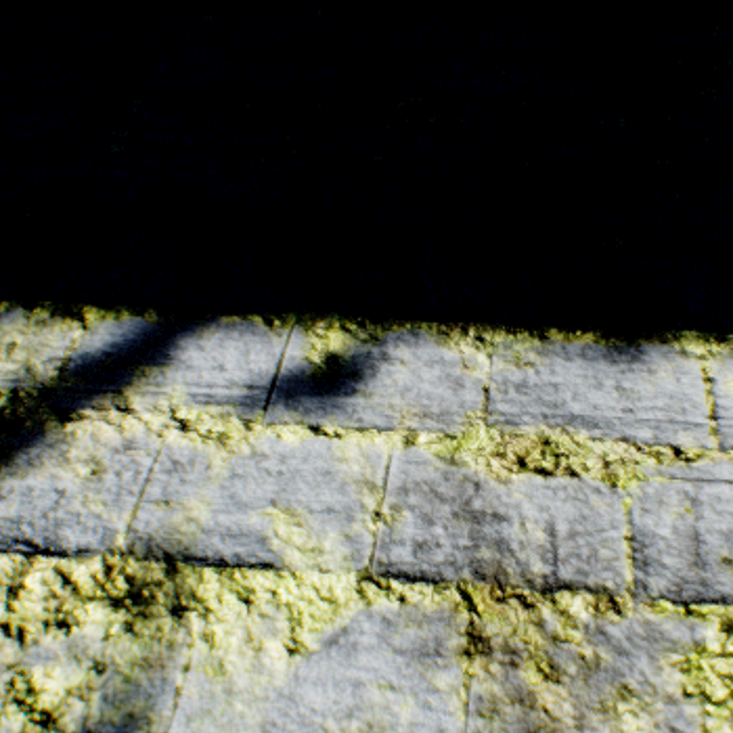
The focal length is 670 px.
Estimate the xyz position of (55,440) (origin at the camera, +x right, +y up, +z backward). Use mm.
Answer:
(-756, -198, -1844)

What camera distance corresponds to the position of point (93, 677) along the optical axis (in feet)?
4.70

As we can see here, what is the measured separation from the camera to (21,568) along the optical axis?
163 centimetres

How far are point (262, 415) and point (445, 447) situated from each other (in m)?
0.48

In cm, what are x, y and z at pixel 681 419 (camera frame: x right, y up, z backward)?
(79, -13, -156)

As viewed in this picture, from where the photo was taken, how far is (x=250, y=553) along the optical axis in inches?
60.9

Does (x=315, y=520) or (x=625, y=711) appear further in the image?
(x=315, y=520)

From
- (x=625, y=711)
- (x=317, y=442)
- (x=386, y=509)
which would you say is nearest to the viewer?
(x=625, y=711)

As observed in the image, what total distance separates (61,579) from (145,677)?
323 millimetres

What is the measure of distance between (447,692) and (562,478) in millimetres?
548

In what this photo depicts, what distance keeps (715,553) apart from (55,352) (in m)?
1.80

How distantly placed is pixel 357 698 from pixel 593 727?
1.53ft

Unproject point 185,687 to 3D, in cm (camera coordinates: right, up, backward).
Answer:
(-35, -65, -138)

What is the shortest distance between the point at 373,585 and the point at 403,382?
56 cm

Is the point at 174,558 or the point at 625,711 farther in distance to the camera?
the point at 174,558

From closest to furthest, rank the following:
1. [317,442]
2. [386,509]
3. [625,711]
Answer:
1. [625,711]
2. [386,509]
3. [317,442]

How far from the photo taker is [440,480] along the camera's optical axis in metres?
1.58

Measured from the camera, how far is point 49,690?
1435 millimetres

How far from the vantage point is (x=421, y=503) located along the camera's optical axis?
5.08 feet

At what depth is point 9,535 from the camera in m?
1.69

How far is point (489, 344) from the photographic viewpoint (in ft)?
5.96

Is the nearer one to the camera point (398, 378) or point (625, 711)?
point (625, 711)

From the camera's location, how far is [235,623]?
1449mm
